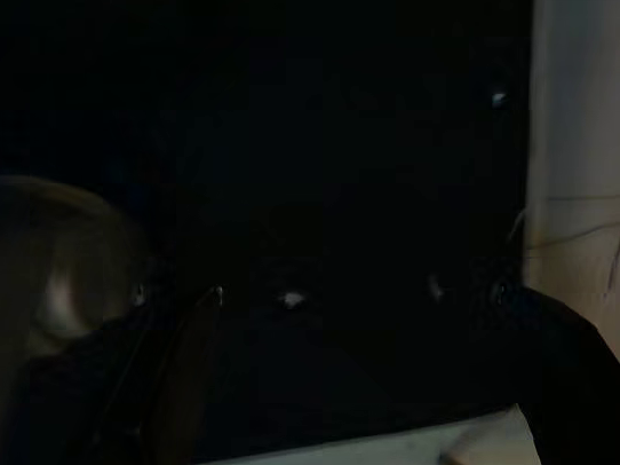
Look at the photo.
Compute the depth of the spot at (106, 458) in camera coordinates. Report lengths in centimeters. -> approximately 6 centimeters
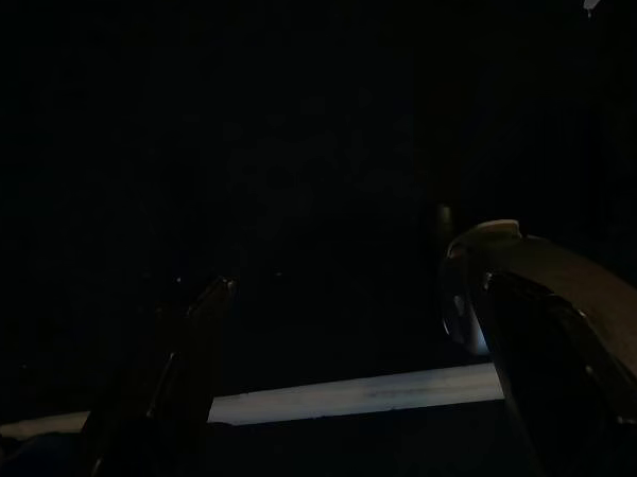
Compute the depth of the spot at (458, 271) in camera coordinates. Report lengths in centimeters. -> approximately 29 centimeters
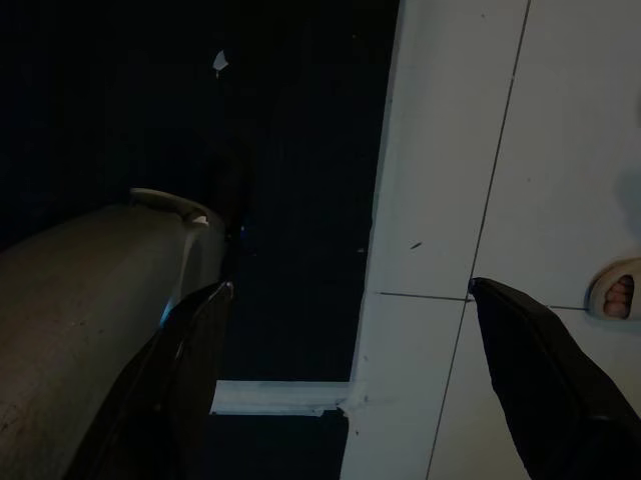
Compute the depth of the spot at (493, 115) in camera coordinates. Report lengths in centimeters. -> approximately 61 centimeters
